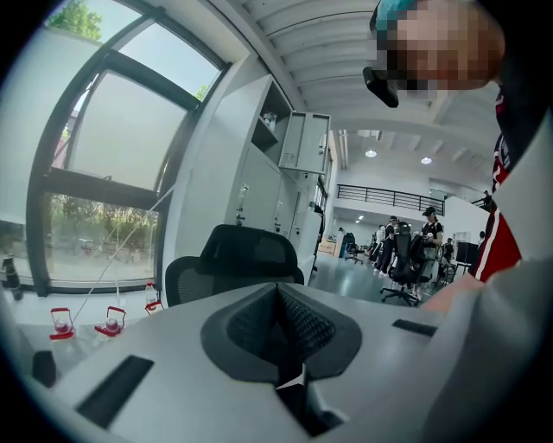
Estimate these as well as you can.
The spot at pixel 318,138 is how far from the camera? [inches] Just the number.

27.7

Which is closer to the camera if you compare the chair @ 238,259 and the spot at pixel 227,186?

chair @ 238,259

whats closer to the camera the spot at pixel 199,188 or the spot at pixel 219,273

spot at pixel 219,273

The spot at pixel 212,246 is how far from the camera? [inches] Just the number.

14.1

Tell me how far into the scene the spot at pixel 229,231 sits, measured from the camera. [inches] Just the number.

16.4

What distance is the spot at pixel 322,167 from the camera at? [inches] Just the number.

27.0

